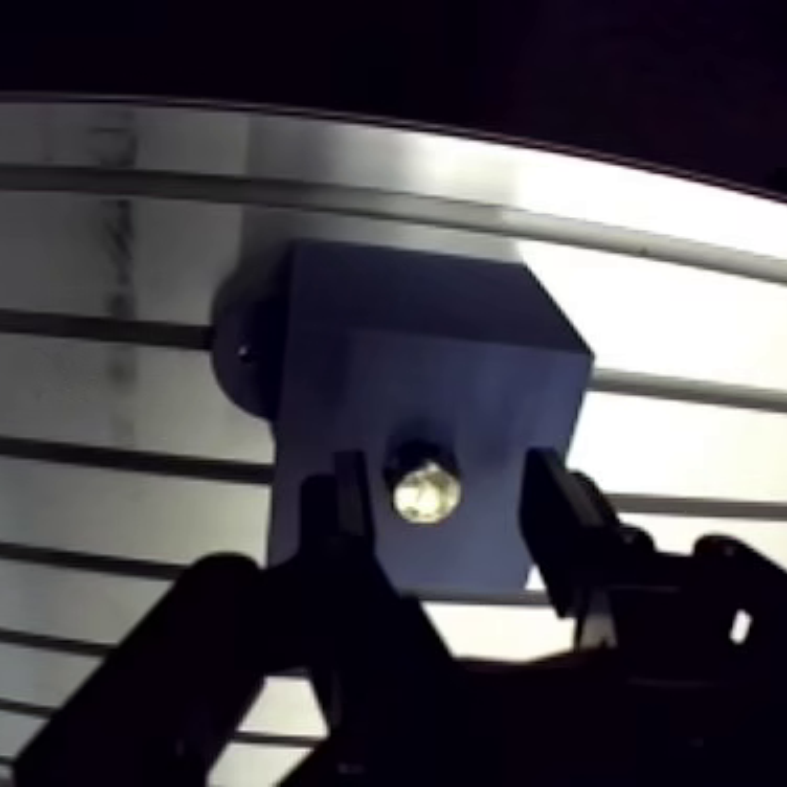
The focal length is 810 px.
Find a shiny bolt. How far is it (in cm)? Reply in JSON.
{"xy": [425, 488], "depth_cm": 18.9}
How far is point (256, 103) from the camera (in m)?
0.231
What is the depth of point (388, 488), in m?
0.196
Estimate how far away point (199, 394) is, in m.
0.269
